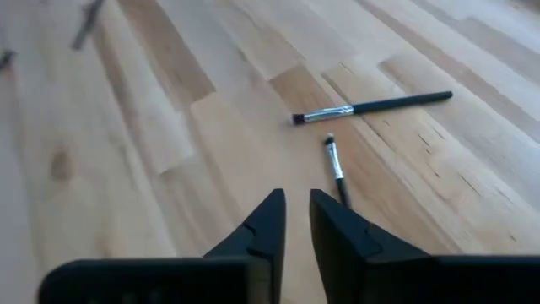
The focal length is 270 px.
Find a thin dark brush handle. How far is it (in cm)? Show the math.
Pixel: (426, 98)
Opposite edges: (354, 109), (452, 95)
Size in pixels = sqrt((452 - 354)**2 + (109 - 95)**2) = 99 px
Actual size ~ 8.2 cm
Distance from the camera = focal length * actual size / size in pixels = 270 * 8.2 / 99 = 22.4 cm
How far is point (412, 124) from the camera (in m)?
0.218
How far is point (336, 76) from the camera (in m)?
0.249
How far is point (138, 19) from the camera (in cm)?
31.6
